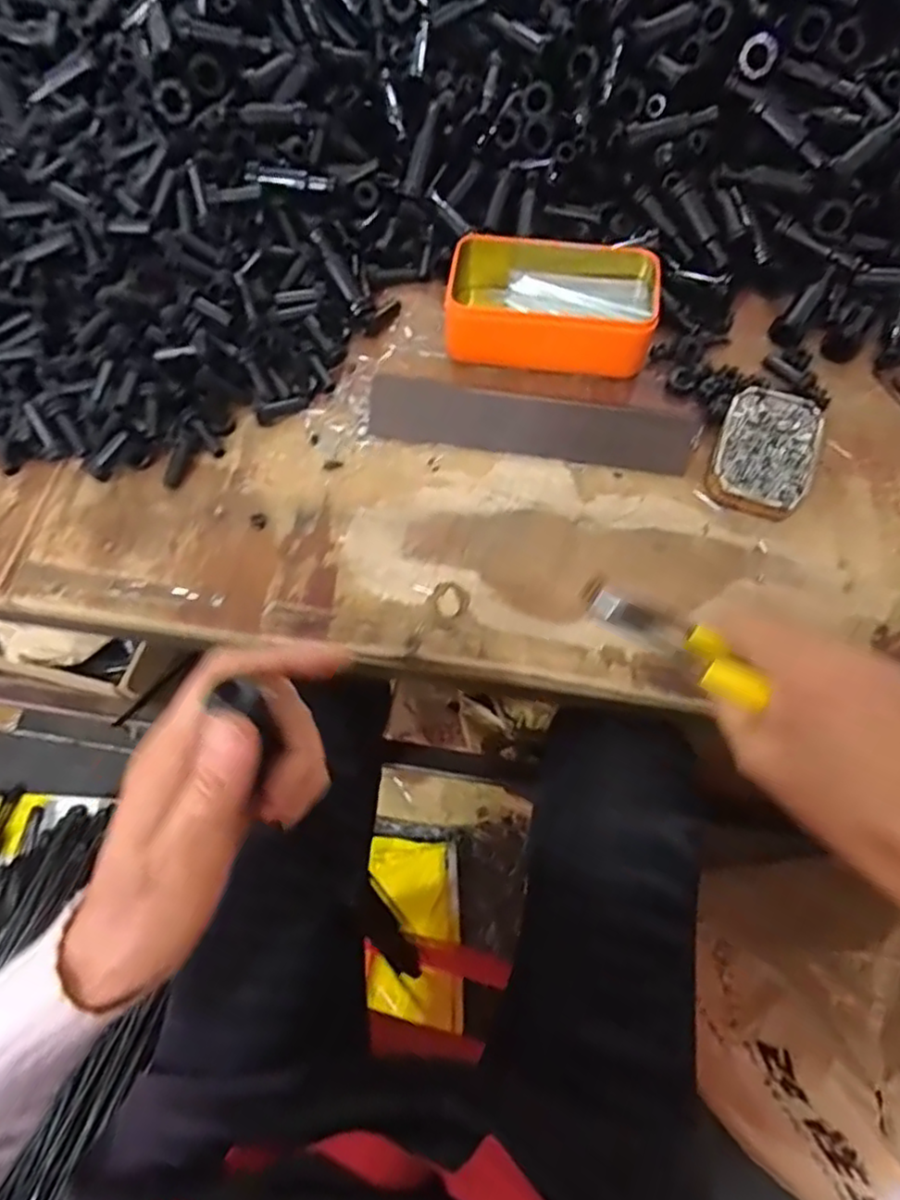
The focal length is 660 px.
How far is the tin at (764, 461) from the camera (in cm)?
44.1
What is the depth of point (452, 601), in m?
0.414
